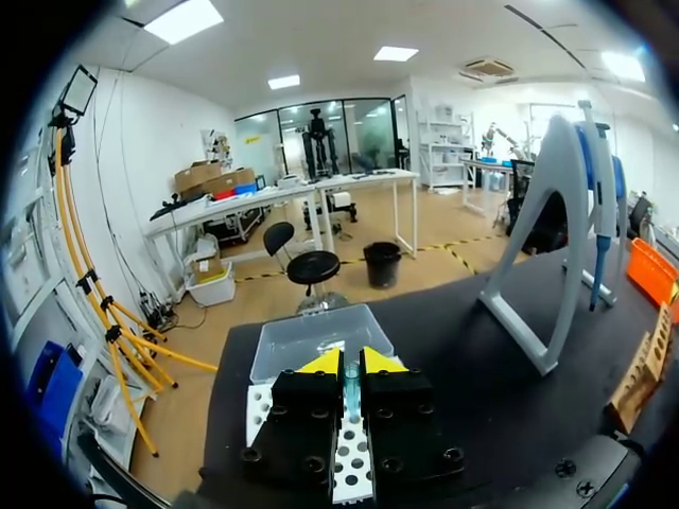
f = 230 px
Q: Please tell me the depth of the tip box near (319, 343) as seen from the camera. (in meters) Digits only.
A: 0.26
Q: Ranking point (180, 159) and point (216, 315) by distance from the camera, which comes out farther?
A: point (180, 159)
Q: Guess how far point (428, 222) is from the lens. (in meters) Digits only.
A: 2.68
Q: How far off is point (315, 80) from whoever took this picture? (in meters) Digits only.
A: 3.42
